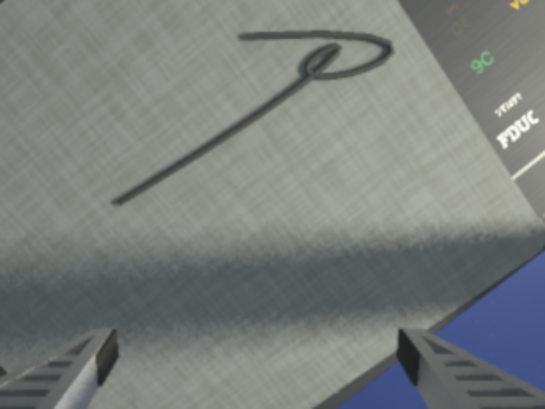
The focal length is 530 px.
[request] From the camera, how far is the surface at column 45, row 62, in inches?
[reply] ~12.7 inches.
[request] Quick one: the surface at column 220, row 291 or the surface at column 402, row 392, which is farther out from the camera?
[reply] The surface at column 402, row 392.
[request] How far off is the surface at column 245, row 262 from whoever took this picture, in inches?
[reply] ~13.7 inches.
[request] Where along the depth axis is the surface at column 466, row 199, counting from the camera, in inches?
[reply] ~13.7 inches.
